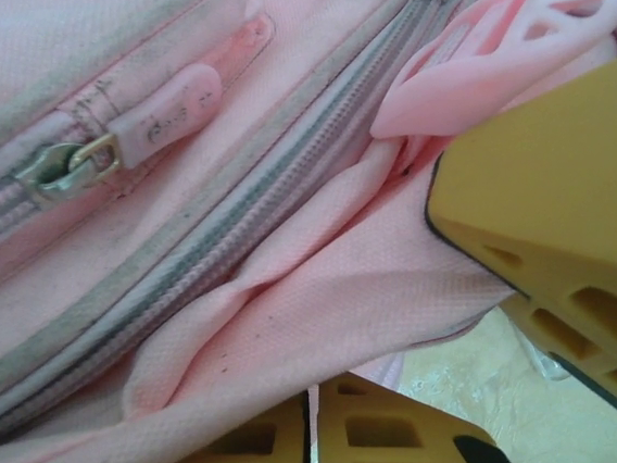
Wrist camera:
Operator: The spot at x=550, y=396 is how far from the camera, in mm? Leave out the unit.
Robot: 309
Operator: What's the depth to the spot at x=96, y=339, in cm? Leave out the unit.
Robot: 7.0
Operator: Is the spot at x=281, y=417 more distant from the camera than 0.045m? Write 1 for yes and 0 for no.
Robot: 1
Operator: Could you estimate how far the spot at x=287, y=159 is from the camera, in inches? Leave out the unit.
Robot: 3.0
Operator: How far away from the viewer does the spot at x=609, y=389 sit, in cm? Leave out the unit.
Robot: 6.5
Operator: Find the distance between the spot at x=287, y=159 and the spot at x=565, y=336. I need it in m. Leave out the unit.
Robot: 0.054
